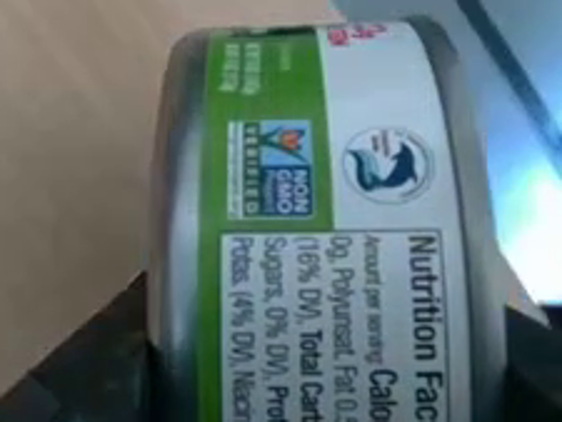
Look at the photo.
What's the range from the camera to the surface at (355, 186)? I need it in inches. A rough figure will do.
3
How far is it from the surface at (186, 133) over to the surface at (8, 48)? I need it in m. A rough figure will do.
0.07
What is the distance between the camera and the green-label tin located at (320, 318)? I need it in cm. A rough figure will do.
8
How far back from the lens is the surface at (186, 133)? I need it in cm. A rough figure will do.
9
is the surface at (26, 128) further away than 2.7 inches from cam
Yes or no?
Yes.
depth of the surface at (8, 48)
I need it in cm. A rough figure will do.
14
